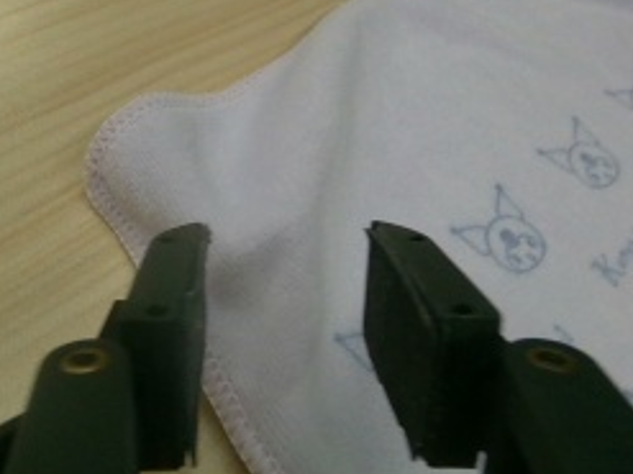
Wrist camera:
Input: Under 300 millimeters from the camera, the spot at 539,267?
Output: Yes
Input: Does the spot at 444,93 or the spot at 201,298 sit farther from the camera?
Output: The spot at 444,93, I'd say.
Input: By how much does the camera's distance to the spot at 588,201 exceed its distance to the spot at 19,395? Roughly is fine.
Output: 84 millimeters behind.
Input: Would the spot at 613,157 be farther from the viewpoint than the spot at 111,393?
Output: Yes
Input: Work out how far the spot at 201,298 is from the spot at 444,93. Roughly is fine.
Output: Somewhere around 137 millimeters.
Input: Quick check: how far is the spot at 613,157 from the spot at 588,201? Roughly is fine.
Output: Straight line: 27 millimeters.
